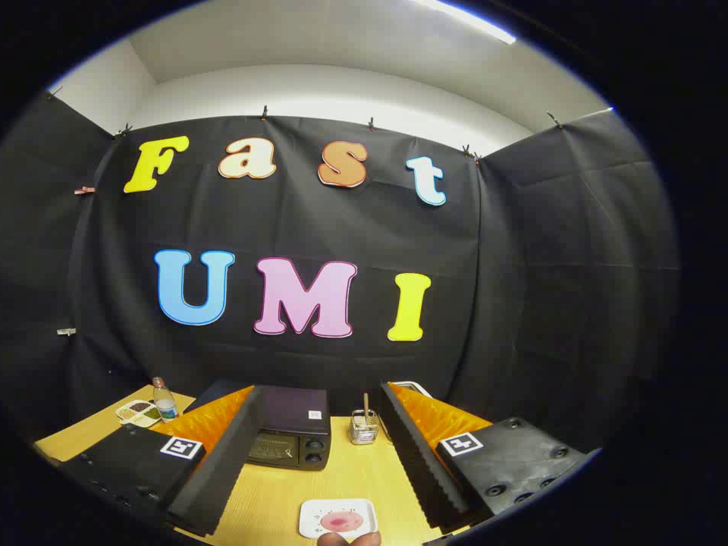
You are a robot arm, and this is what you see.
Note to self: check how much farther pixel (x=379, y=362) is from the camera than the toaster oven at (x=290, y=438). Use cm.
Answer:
51.7 centimeters
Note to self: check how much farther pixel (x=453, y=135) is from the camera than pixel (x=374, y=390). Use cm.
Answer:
29.2 centimeters
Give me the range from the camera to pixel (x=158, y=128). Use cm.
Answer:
66.9 centimeters
